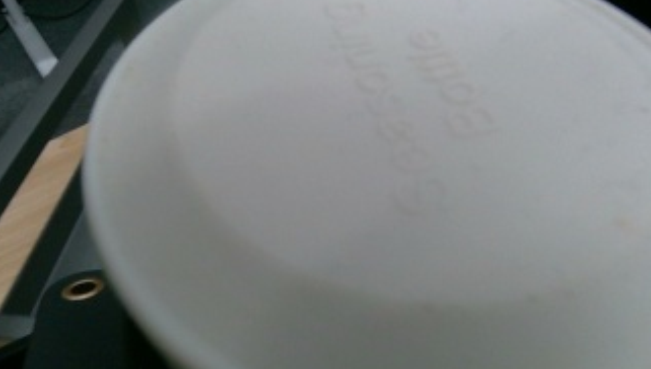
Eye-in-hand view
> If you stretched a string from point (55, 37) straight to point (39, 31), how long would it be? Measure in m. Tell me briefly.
The estimated distance from point (39, 31) to point (55, 37) is 0.101 m.
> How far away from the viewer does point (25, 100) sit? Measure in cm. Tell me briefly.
The depth of point (25, 100) is 162.5 cm.
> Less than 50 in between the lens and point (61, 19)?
No.
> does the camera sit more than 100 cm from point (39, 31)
Yes.
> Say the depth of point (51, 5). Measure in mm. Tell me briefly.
In this image, the depth of point (51, 5) is roughly 2091 mm.
